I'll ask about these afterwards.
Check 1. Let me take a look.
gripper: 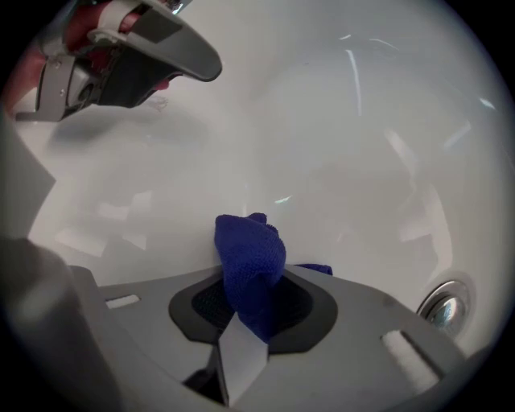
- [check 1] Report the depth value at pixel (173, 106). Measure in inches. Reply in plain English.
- From the lens, pixel (173, 106) is about 6.1 in away.
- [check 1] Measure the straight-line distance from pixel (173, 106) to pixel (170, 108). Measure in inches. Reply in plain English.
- Measured in 3D, the distance from pixel (173, 106) to pixel (170, 108) is 0.4 in.
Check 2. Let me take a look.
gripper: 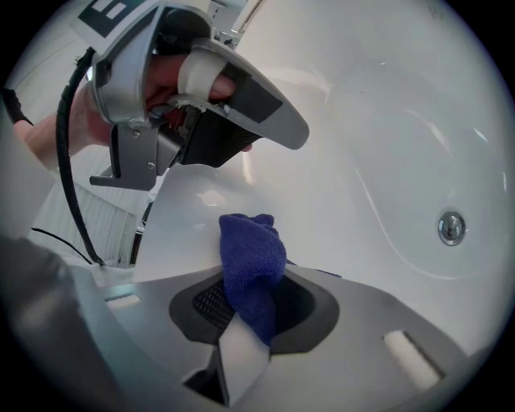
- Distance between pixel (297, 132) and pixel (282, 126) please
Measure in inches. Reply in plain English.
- distance from pixel (297, 132) to pixel (282, 126) is roughly 0.7 in
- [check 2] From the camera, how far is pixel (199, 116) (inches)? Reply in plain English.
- Judging by eye, pixel (199, 116) is 3.3 in from the camera.
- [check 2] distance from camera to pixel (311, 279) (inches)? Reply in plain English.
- The camera is separated from pixel (311, 279) by 2.8 in.
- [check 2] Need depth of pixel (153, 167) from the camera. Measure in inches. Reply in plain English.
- Along the camera's viewing axis, pixel (153, 167) is 2.8 in out.
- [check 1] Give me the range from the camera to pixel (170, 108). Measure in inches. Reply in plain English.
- From the lens, pixel (170, 108) is about 6.0 in away.
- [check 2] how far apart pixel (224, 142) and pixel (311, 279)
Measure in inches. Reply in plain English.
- The real-world distance between pixel (224, 142) and pixel (311, 279) is approximately 5.5 in.
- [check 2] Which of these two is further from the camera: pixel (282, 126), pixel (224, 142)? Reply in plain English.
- Ranking pixel (282, 126) and pixel (224, 142) by depth, the farther comes out as pixel (224, 142).
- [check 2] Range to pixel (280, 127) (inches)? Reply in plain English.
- The photo places pixel (280, 127) at a depth of 3.2 in.
